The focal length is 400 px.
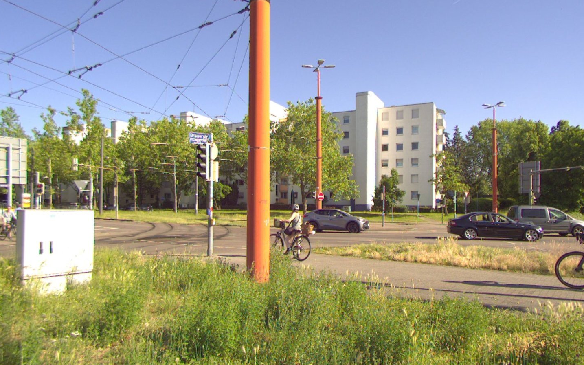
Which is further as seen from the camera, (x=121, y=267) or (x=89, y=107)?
(x=89, y=107)

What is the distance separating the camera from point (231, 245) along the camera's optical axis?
15.5 metres

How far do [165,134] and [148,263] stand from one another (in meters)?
48.7

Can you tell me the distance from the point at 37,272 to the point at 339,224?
71.1 feet

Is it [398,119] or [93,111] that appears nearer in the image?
[93,111]

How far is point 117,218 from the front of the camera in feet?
126

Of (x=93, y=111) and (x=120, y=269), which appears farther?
(x=93, y=111)

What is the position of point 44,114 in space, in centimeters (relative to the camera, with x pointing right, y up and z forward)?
(-3091, 819, 4964)

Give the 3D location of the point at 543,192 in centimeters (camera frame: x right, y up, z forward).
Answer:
(3658, -148, 5949)

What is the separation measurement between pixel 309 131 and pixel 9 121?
40903mm

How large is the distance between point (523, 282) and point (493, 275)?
88cm

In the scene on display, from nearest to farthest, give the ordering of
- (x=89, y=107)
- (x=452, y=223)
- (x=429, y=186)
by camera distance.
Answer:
1. (x=452, y=223)
2. (x=89, y=107)
3. (x=429, y=186)

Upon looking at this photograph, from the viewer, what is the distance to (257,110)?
7.69 m

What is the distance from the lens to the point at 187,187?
74513 millimetres

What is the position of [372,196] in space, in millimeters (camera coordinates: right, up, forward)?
(12029, -2065, 60103)

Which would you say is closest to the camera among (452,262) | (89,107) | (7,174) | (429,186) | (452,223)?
(452,262)

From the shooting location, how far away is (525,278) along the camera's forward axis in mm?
8487

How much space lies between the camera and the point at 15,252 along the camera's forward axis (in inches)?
253

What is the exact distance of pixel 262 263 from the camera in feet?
25.0

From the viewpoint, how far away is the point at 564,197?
58.5 meters

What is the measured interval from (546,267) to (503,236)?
38.7 ft

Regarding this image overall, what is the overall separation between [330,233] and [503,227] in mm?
8726

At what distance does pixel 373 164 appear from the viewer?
73.9 meters
